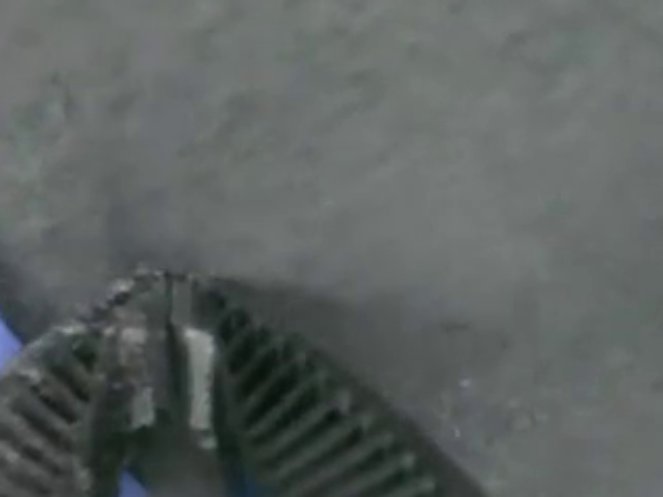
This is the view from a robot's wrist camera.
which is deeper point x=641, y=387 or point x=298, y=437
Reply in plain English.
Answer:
The more distant is point x=641, y=387.
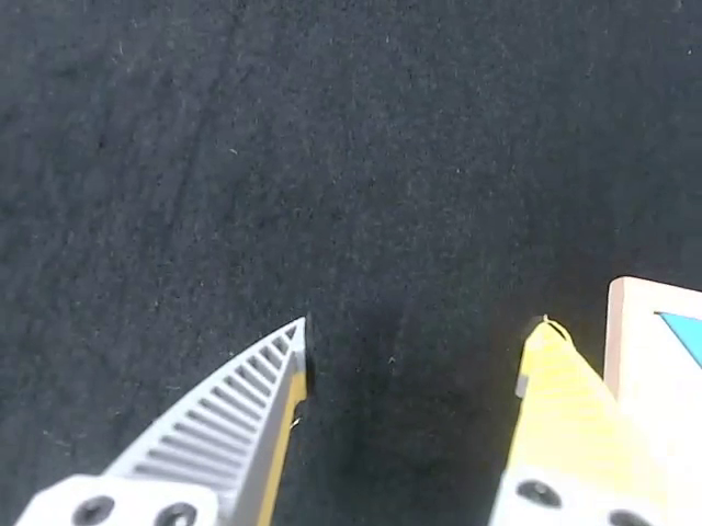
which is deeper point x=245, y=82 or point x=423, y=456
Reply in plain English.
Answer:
The more distant is point x=245, y=82.
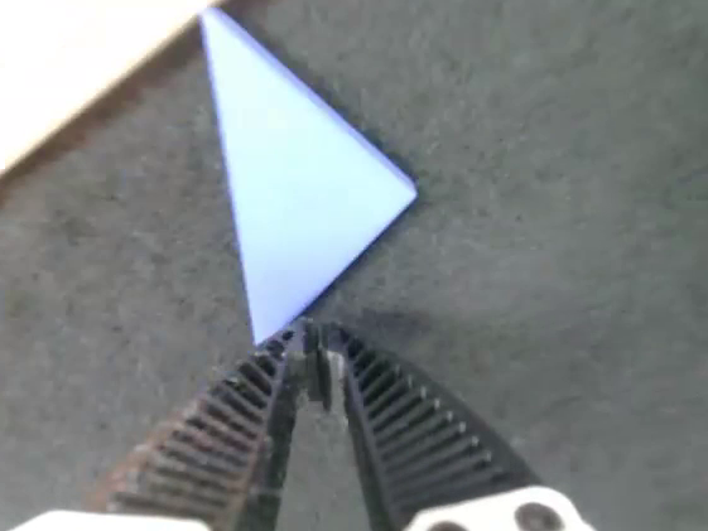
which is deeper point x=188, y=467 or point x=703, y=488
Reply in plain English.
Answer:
The more distant is point x=703, y=488.
